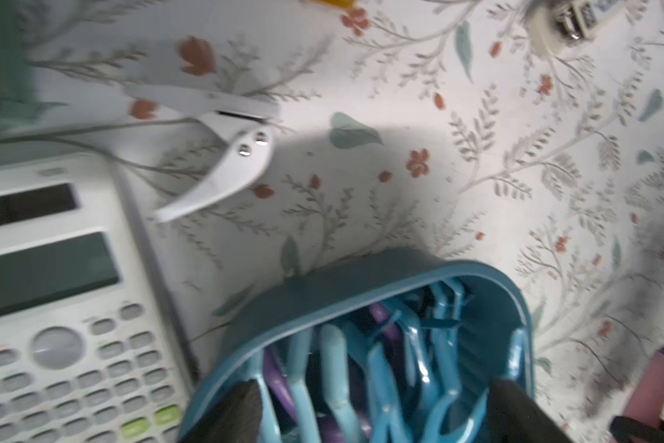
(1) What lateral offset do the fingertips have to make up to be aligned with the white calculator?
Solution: 135 mm to the left
